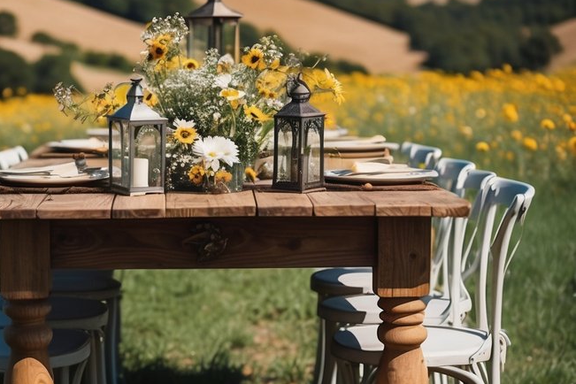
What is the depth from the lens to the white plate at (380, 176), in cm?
285.0
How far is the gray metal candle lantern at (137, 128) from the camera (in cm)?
270.1
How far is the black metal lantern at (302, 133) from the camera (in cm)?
276.8
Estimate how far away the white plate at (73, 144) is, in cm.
388.1
